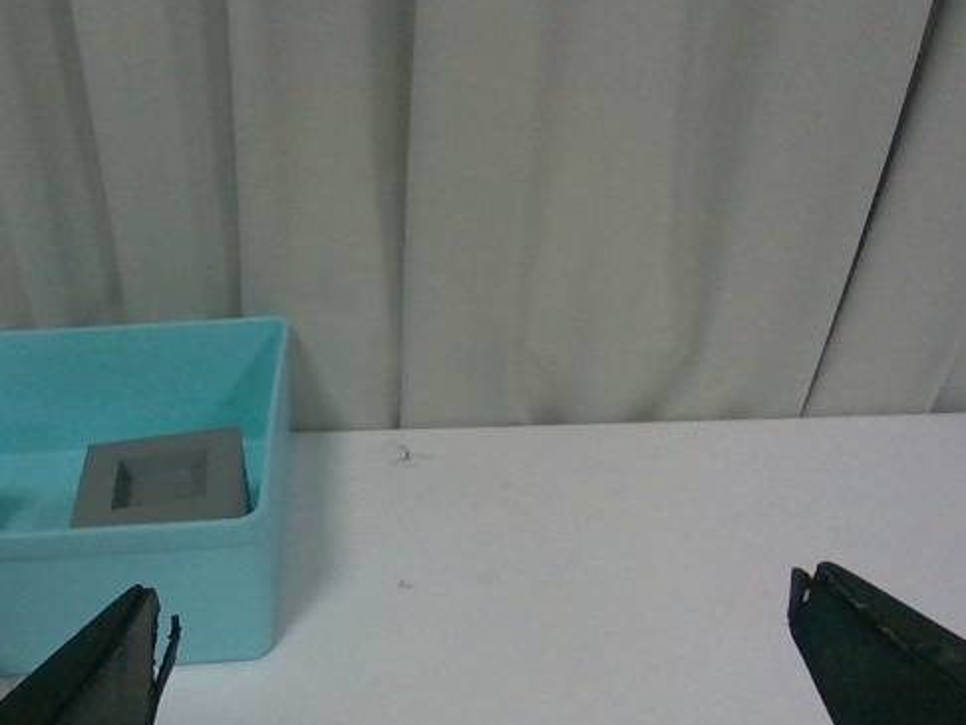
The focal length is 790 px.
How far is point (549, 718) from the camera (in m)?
0.394
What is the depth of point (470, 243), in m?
0.531
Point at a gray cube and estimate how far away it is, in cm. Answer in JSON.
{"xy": [185, 475], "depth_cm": 45.5}
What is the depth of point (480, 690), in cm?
40.9
